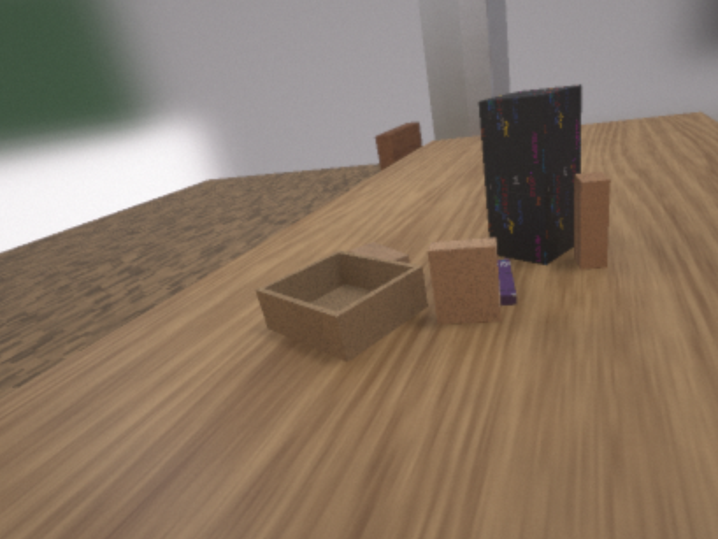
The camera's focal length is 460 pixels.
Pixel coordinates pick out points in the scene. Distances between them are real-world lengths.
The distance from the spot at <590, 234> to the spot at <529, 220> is 5.7 cm.
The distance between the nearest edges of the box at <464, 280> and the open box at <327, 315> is 1.8 cm.
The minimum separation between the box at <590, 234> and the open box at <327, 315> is 14.5 cm.
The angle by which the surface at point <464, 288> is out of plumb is 0 deg.
